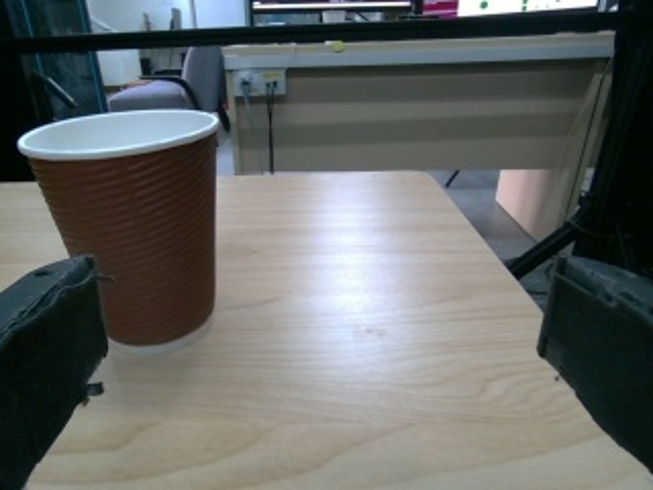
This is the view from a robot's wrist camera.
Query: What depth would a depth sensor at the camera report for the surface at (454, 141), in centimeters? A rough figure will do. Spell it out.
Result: one hundred fifty-six centimetres
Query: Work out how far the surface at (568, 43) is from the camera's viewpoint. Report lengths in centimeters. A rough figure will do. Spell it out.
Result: one hundred forty-two centimetres
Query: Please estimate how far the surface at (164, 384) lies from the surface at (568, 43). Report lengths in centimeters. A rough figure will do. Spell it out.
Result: one hundred sixty-one centimetres
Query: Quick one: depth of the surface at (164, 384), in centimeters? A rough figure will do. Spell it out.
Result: twenty centimetres
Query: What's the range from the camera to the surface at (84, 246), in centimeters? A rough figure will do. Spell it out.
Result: nineteen centimetres
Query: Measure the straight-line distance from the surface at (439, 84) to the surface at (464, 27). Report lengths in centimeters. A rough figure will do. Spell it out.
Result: thirty-eight centimetres
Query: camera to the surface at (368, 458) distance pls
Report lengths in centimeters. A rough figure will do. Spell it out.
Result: seventeen centimetres
